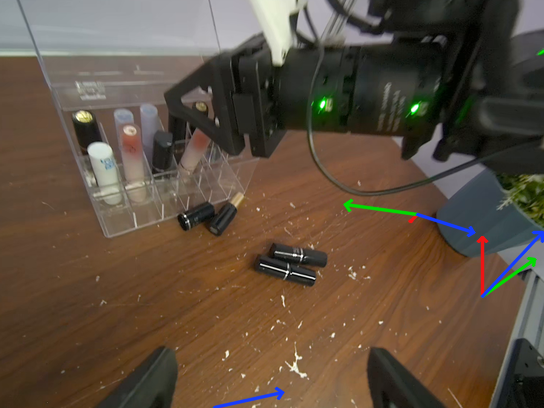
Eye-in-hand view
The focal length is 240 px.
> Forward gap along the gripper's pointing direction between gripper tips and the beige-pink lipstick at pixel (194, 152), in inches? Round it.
7 inches
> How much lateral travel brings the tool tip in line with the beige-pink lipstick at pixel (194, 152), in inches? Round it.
left: 3 inches
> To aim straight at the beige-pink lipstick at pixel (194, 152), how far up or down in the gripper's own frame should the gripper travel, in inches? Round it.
up: 1 inch
